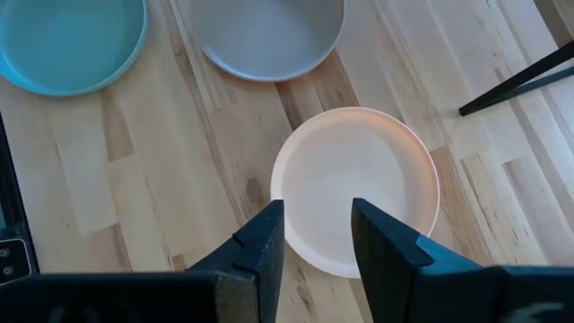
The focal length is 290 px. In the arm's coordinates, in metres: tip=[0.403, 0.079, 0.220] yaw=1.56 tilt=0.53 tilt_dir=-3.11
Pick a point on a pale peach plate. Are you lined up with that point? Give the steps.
Pale peach plate: at (353, 155)
Going straight down, the gripper lands at: (306, 212)
Error right in the image ≈ 0.056 m
Error up in the image ≈ 0.067 m
Image right, in the arm's axes = (cos(yaw), sin(yaw)) = (cos(1.56), sin(1.56)) = (0.011, 1.000)
Image up, in the arm's axes = (-sin(yaw), cos(yaw)) = (-1.000, 0.011)
Move = error right × image right + error up × image up = 0.056 × (0.011, 1.000) + 0.067 × (-1.000, 0.011) = (-0.066, 0.057) m
Goal = tip + move = (0.403, 0.079) + (-0.066, 0.057) = (0.337, 0.136) m
Distance to move = √((-0.066)² + 0.057²) = 0.087 m
Lined up (within 0.02 m)? 0.087 ≥ 0.02, so no
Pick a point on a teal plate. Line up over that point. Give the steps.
Teal plate: at (73, 40)
Going straight down, the gripper lands at: (306, 212)
Error right in the image ≈ -0.285 m
Error up in the image ≈ 0.206 m
Image right, in the arm's axes = (cos(yaw), sin(yaw)) = (cos(1.56), sin(1.56)) = (0.011, 1.000)
Image up, in the arm's axes = (-sin(yaw), cos(yaw)) = (-1.000, 0.011)
Move = error right × image right + error up × image up = -0.285 × (0.011, 1.000) + 0.206 × (-1.000, 0.011) = (-0.209, -0.283) m
Goal = tip + move = (0.403, 0.079) + (-0.209, -0.283) = (0.194, -0.204) m
Distance to move = √((-0.209)² + (-0.283)²) = 0.352 m
Lined up already (within 0.02 m)? 0.352 ≥ 0.02, so no
